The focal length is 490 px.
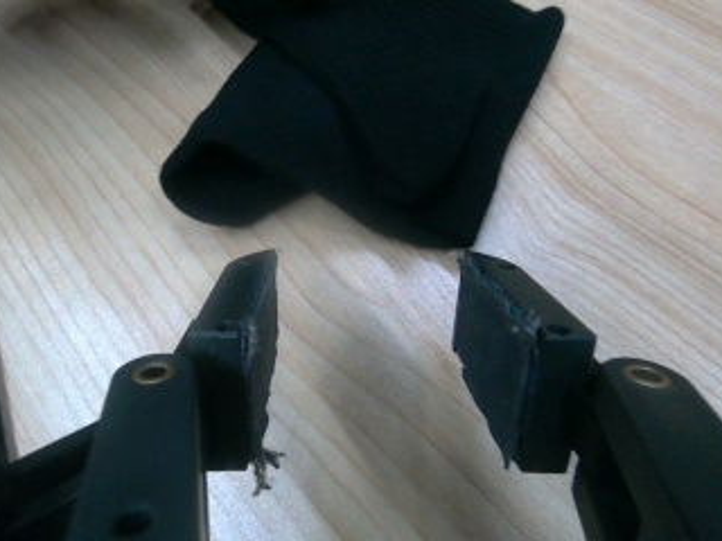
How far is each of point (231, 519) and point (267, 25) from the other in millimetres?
145

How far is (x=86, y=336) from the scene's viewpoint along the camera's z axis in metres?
0.132

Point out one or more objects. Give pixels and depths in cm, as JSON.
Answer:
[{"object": "folded sock", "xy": [384, 102], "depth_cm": 13.6}]

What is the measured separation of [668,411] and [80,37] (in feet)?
0.707

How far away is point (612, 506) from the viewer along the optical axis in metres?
0.067

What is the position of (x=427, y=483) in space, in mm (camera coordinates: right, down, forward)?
(15, 50, 115)

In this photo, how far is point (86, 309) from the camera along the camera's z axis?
13.5cm

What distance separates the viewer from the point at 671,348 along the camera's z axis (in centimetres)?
12.5

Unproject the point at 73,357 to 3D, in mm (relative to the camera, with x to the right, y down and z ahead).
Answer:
(-81, 24, 130)

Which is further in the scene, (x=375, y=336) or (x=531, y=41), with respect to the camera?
(x=531, y=41)

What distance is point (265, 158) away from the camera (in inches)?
5.12

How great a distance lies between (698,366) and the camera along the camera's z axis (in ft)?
0.403

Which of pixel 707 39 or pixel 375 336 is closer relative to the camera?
pixel 375 336

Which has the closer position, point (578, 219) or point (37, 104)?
point (578, 219)

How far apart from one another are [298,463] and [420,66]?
0.372 feet

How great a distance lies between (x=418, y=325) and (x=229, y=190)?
6.5 centimetres

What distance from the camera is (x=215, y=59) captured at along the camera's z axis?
0.171 metres

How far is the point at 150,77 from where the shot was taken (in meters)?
0.170
